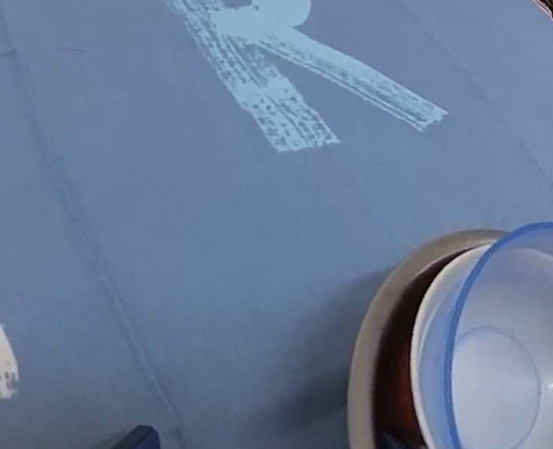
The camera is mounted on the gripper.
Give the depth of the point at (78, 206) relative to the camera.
205 millimetres.
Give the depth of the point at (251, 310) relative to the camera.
201 millimetres.
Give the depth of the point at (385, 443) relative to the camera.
126 millimetres.
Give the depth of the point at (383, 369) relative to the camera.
145 millimetres.
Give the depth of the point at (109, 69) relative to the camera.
251 millimetres.
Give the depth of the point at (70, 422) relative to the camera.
160 millimetres.
